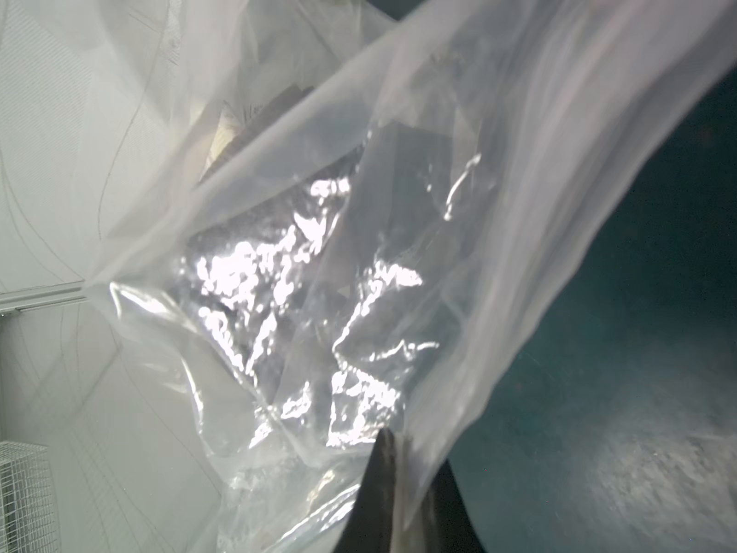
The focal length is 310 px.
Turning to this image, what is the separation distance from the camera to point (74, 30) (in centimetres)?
39.4

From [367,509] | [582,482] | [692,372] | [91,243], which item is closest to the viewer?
[367,509]

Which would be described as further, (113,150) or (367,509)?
(113,150)

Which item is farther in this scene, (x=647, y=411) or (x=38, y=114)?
(x=38, y=114)

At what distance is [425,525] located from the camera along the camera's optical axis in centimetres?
6.1

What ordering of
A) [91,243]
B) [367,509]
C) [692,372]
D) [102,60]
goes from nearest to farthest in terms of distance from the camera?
[367,509] < [692,372] < [102,60] < [91,243]

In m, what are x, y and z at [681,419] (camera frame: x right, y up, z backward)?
(0.106, -0.045, -0.095)

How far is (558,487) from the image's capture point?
0.447ft

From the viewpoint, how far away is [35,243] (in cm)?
63.1

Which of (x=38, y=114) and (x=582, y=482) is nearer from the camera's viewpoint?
(x=582, y=482)

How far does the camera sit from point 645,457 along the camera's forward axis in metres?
0.106

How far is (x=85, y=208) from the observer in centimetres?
60.0

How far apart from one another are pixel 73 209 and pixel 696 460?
0.818 m

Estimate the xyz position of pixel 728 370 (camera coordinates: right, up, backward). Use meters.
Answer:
(0.109, -0.027, -0.084)

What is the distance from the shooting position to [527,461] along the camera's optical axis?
147mm

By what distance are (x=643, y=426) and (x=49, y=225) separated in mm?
846

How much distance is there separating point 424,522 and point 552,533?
132mm

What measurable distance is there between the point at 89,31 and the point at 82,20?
1.0 centimetres

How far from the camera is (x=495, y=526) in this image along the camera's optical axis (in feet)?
0.562

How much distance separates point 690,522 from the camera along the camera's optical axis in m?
0.097

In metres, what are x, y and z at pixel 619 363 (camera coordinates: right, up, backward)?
(0.094, -0.030, -0.108)

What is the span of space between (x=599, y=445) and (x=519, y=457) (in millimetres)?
42
